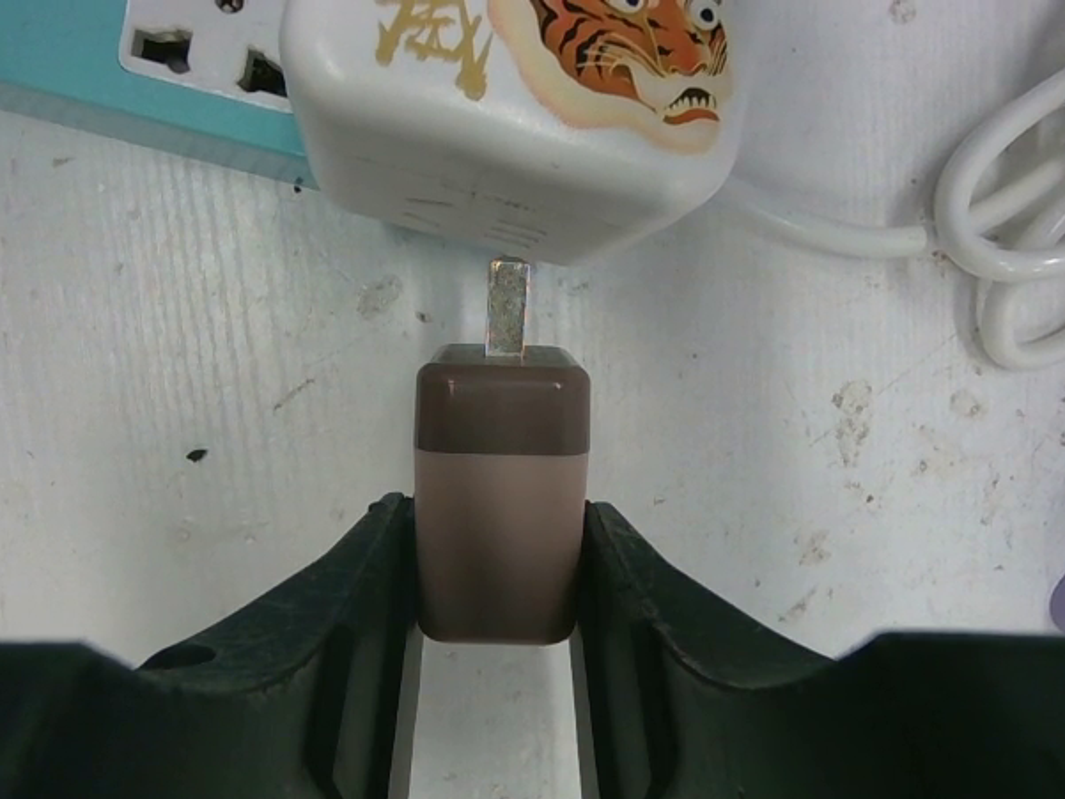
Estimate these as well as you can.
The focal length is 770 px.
Prompt: how wide the brown plug at x=504, y=390 is?
Response: 2.6 cm

Prompt: Which is closer to the camera if you compare the brown plug at x=504, y=390 and the teal power strip at x=13, y=54?
Response: the brown plug

Prompt: The brown plug at x=504, y=390 length?
Response: 6.0 cm

